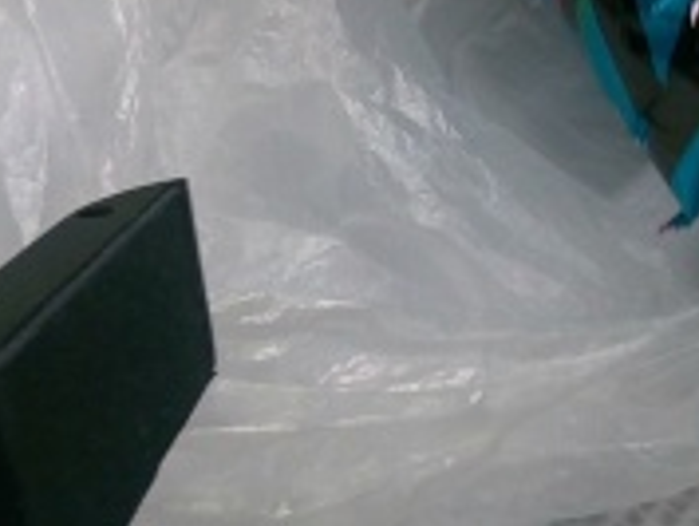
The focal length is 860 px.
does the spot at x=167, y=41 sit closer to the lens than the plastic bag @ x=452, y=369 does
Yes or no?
no
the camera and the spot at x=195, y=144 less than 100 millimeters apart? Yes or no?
no
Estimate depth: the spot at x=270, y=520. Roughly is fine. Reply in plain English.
It's 155 millimeters away.
